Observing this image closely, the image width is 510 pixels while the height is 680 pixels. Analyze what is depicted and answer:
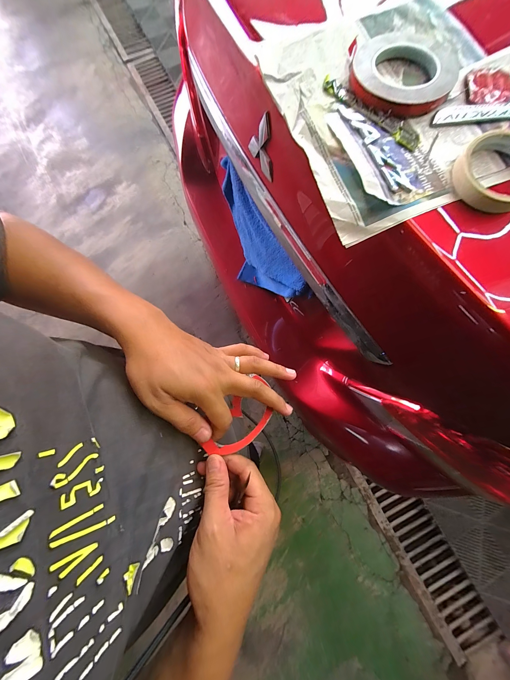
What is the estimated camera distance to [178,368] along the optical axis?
231mm

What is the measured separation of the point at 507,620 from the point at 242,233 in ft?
6.857

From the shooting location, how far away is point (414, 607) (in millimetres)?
1112

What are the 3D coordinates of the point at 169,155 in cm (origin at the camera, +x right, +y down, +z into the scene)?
(-65.6, -141.6, 184.7)

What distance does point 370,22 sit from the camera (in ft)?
1.122

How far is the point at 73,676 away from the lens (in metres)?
0.136

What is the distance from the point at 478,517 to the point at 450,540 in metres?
0.228

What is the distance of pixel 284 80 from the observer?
12.54 inches

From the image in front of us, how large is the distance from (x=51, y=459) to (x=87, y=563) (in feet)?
0.236

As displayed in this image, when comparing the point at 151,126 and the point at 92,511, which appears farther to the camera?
the point at 151,126

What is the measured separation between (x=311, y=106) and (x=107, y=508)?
480 millimetres

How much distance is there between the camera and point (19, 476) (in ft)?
0.468

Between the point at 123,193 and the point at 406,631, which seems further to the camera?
the point at 123,193

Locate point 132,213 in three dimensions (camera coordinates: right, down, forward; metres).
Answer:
(-0.858, -0.890, 1.690)

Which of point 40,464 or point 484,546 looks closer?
point 40,464

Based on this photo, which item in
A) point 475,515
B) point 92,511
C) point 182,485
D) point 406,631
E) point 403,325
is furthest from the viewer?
point 475,515

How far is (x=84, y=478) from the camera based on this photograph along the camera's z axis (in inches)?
6.88

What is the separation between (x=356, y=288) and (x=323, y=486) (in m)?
1.047

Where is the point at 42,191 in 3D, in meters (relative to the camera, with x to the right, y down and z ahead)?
(-1.588, -1.112, 1.800)

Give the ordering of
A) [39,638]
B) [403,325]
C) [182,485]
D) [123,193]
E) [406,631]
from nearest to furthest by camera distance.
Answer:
[39,638] → [182,485] → [403,325] → [406,631] → [123,193]

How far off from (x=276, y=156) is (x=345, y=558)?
1.587 meters

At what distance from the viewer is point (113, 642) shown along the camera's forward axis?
157mm

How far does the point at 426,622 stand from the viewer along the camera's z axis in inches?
43.70
